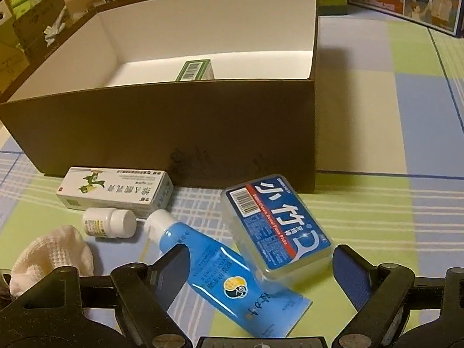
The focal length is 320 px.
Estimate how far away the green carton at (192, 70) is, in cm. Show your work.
Physical size ≈ 3.5 cm
Endpoints: (180, 71), (212, 69)
Apparent size = √((212 - 180)² + (71 - 69)²) = 32 px
Depth = focal length · physical size / apparent size = 320 · 3.5 / 32 = 35.0 cm
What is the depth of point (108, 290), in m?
0.08
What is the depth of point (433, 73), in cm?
37.0
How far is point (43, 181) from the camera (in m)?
0.34
